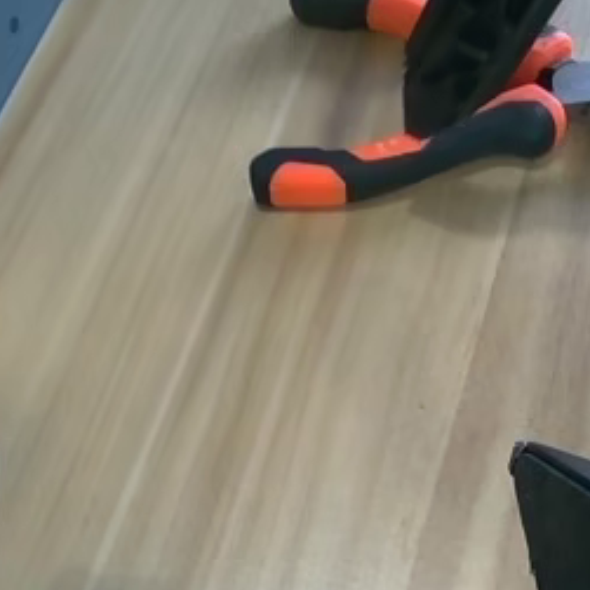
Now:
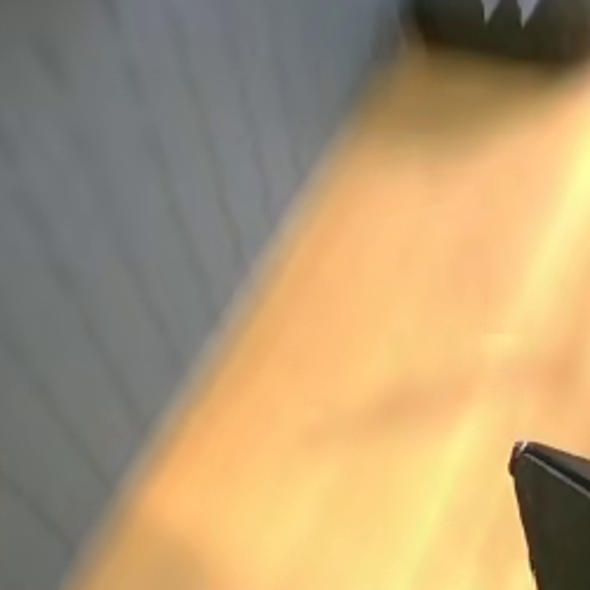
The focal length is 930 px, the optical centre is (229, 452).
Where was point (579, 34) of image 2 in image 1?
out of view
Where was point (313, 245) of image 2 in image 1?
[68, 53]
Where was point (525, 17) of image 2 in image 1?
out of view
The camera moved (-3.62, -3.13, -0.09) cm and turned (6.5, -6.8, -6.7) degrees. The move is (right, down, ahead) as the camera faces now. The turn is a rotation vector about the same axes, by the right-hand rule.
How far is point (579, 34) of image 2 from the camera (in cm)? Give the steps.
In image 1: out of view, so can't triangulate
Depth by eye ≈ 38.9 cm
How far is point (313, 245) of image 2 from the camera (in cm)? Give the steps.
In image 1: (68, 53)
Lens distortion: small
Without the rotation = (68, 53) rotated by (-6.5, 6.8, 6.7) degrees = (223, 167)
Parallax in x = 223 - 313 = -90 px
Pixels from centre = 223 - 229 = -6 px
Depth = (focal length × move right - pixels from centre × move ahead) / parallax = (930 × (-3.62) - (-6) × (-0.09)) / (-90) = (-3366.6 - 0.54) / (-90) = -3367.14 / (-90) = 37.4 cm
